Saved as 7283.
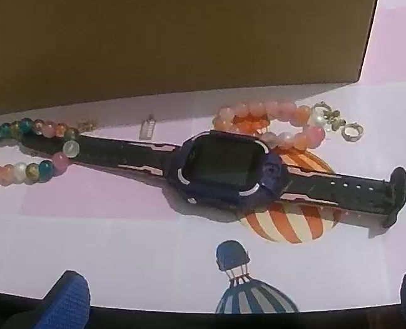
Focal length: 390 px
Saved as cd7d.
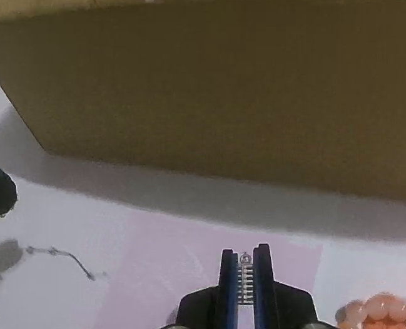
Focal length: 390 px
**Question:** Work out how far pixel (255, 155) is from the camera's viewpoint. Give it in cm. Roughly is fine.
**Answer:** 18cm.

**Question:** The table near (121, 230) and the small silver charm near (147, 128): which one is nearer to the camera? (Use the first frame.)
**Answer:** The table.

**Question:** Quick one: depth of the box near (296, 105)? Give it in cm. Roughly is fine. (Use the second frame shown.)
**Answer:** 15cm.

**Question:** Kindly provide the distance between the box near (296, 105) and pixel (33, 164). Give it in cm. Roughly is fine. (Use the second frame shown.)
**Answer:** 20cm.

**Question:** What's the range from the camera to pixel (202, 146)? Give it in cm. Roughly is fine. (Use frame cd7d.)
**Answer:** 19cm.

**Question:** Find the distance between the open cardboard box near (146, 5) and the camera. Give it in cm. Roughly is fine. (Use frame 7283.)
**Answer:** 19cm.

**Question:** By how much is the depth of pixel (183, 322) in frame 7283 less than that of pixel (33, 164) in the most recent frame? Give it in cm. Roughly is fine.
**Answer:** 10cm.

